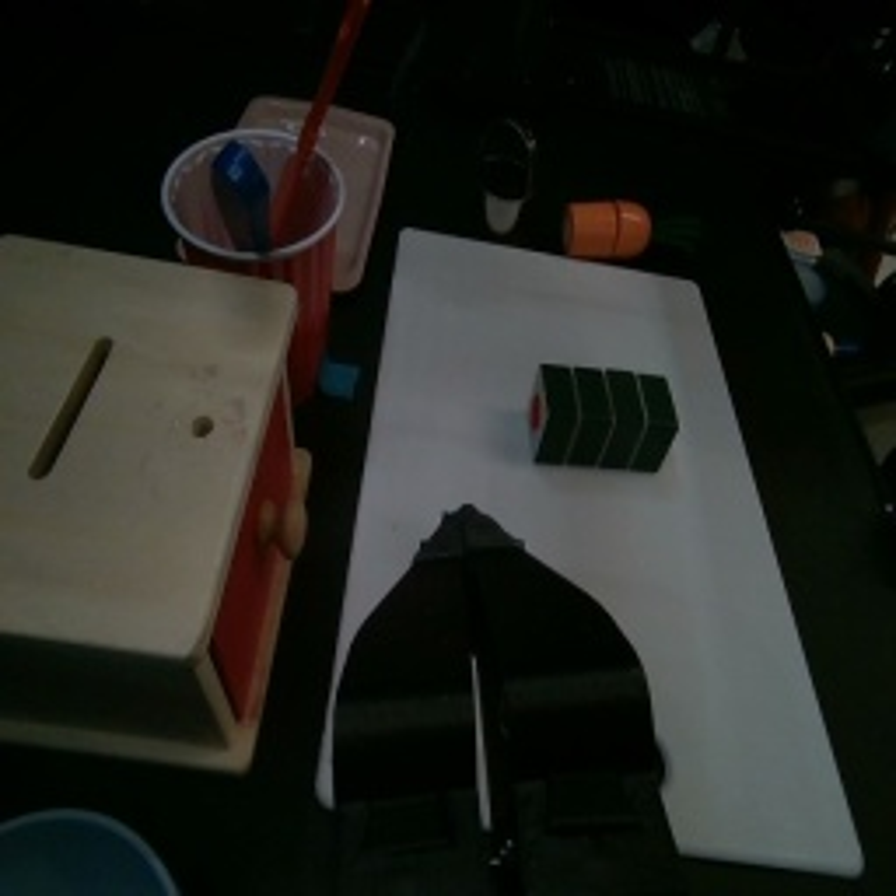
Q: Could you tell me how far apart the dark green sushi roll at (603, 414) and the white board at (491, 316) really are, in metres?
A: 0.138 metres
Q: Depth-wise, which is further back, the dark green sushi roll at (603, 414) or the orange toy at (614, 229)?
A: The orange toy
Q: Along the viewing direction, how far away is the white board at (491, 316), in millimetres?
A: 447 millimetres
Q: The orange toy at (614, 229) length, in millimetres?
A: 79 millimetres
